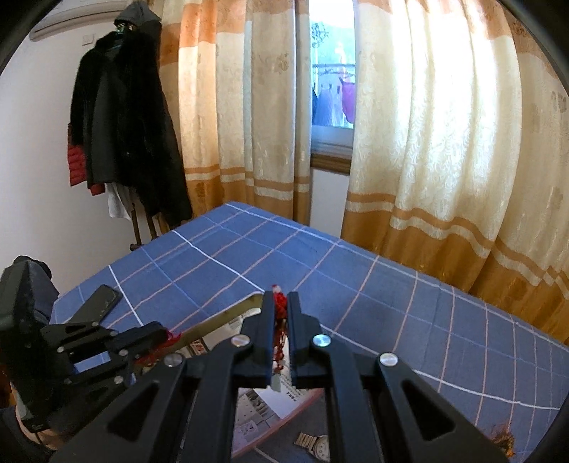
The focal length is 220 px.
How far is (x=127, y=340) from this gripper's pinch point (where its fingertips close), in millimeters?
136

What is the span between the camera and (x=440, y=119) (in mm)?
401

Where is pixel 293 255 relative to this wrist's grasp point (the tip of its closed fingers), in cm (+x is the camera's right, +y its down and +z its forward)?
(2.9, -1.4, 28.5)

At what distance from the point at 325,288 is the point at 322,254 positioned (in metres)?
0.088

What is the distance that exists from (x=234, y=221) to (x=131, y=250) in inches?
46.41

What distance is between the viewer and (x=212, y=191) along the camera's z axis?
3.519ft

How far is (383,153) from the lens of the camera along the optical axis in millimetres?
592

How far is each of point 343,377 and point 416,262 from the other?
2.429 ft

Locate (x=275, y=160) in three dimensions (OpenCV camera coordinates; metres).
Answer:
(-0.007, -0.296, 0.734)

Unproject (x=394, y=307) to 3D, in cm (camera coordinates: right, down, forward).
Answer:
(18.8, 10.3, 30.2)

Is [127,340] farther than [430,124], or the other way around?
[430,124]

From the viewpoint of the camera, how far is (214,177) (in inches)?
41.13

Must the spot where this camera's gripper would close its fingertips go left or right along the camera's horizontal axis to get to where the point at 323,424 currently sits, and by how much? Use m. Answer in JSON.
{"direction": "right", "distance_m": 0.048}

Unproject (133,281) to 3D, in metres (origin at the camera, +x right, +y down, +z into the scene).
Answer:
(-0.276, 0.073, 0.349)

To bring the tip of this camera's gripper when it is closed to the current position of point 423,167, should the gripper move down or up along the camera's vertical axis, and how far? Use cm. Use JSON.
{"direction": "up", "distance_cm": 25.6}

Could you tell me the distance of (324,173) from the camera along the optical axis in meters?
0.819

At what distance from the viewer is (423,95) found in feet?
1.261

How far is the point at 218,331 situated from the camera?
0.874 feet

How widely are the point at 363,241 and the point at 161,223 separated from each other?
3.668ft

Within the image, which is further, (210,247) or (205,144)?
(205,144)

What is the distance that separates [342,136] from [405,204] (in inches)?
15.43

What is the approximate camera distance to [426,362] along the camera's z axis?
21.6 cm

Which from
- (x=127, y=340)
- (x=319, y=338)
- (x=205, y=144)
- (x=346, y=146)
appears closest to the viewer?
(x=319, y=338)

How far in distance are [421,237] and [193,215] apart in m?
1.085

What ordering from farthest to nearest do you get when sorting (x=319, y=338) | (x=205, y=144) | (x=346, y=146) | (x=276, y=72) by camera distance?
1. (x=205, y=144)
2. (x=346, y=146)
3. (x=276, y=72)
4. (x=319, y=338)

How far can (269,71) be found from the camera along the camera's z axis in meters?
0.566

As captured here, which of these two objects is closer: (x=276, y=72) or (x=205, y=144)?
(x=276, y=72)
